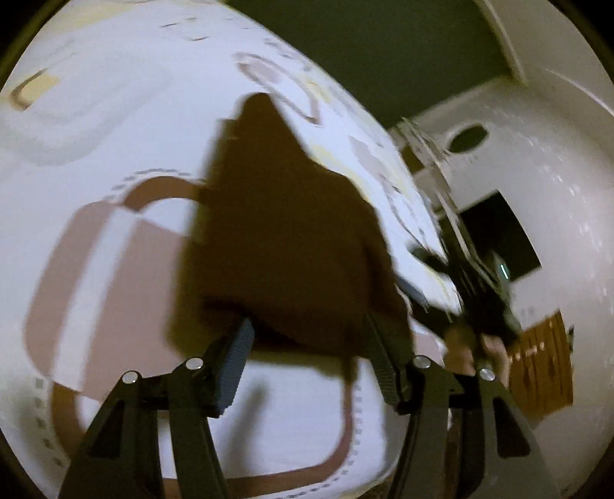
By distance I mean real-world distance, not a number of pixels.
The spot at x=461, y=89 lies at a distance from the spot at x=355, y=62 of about 1.37 m.
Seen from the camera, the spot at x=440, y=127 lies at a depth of 2.13 m.
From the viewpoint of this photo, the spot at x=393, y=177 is 0.80 m away.
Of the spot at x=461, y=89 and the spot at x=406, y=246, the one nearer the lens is the spot at x=406, y=246.
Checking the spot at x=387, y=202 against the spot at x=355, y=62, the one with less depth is the spot at x=387, y=202.
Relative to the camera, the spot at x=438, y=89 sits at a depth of 1.89 m.
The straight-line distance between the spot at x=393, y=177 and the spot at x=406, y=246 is 0.39 m.
